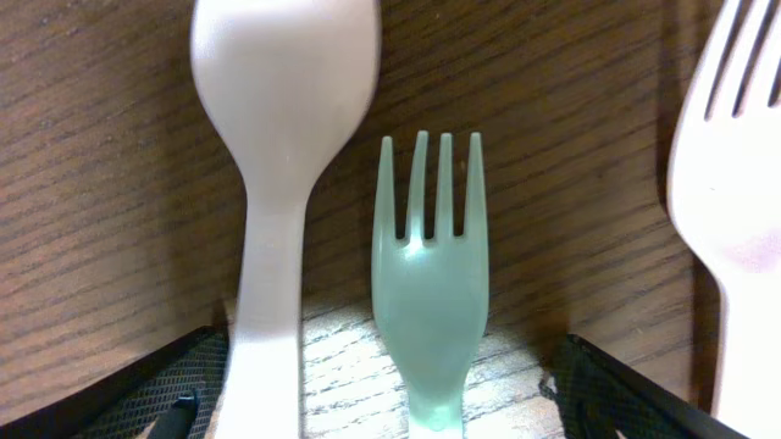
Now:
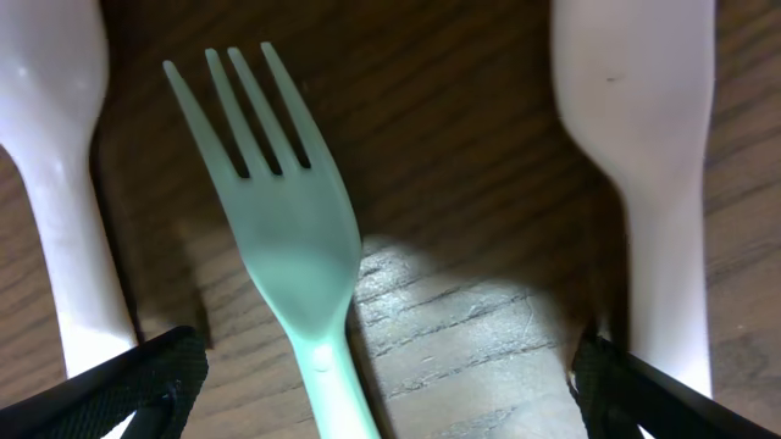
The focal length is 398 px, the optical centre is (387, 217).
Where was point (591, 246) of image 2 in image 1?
[684, 326]
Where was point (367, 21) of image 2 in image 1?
[529, 122]
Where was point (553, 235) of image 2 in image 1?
[653, 314]
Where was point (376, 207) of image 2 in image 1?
[505, 276]
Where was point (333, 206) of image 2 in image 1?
[475, 272]
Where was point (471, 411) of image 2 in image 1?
out of view
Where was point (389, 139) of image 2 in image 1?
[528, 218]
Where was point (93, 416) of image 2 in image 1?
on the gripper
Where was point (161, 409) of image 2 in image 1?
on the gripper
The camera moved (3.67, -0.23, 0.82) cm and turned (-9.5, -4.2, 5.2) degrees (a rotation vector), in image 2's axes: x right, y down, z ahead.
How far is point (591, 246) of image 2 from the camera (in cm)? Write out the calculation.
In image 1: (684, 326)
Lens distortion: small
Without the rotation = (684, 326) rotated by (9.5, 4.2, -5.2) degrees = (729, 233)
Disparity in x = 729 - 591 = 138 px
Pixels from centre = 729 - 387 = 342 px
Depth = (focal length * move right - pixels from centre * move ahead) / disparity = (398 * 3.67 - 342 * 0.82) / 138 = (1460.66 - 280.44) / 138 = 1180.22 / 138 = 8.6 cm
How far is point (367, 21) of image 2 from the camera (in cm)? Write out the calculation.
In image 1: (529, 122)
Lens distortion: small
Without the rotation = (529, 122) rotated by (9.5, 4.2, -5.2) degrees = (559, 29)
Disparity in x = 559 - 367 = 192 px
Pixels from centre = 559 - 387 = 172 px
Depth = (focal length * move right - pixels from centre * move ahead) / disparity = (398 * 3.67 - 172 * 0.82) / 192 = (1460.66 - 141.04) / 192 = 1319.62 / 192 = 6.9 cm
